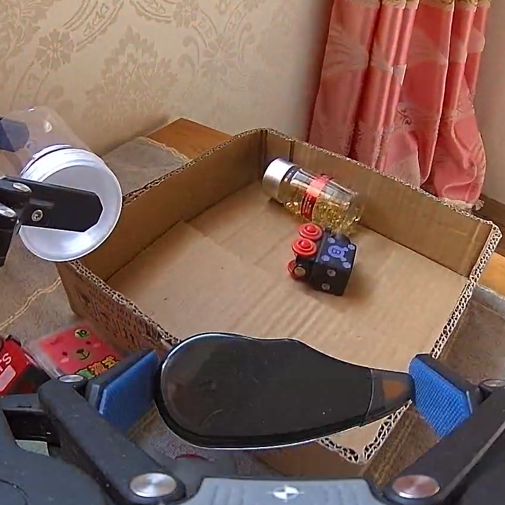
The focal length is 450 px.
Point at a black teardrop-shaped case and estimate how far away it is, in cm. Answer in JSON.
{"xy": [265, 400], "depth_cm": 11.8}
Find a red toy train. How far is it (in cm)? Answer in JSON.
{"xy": [2, 370], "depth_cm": 25.2}
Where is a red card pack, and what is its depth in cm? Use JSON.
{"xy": [77, 355], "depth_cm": 27.9}
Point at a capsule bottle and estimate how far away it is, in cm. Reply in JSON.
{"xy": [313, 198], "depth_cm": 39.3}
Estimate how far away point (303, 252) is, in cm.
34.7
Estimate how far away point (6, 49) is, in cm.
34.4
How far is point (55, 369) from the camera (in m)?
0.263
